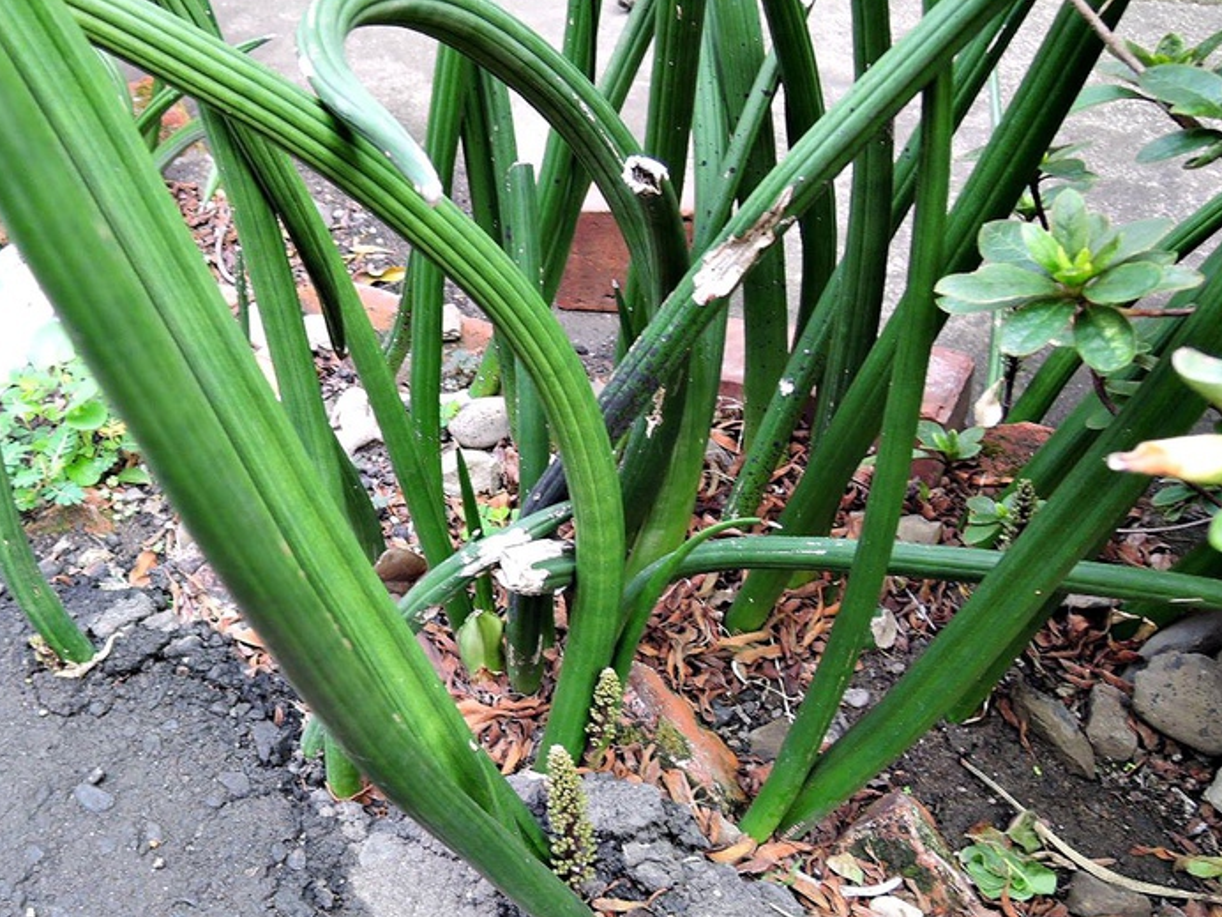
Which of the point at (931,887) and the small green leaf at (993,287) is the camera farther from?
The point at (931,887) is deeper.
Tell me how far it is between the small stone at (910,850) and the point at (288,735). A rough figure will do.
Roughly 316 mm.
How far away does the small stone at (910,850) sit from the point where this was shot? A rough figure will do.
736 mm from the camera.
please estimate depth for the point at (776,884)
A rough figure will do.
732 mm or so.
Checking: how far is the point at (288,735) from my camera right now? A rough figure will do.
I'd estimate 824 mm.
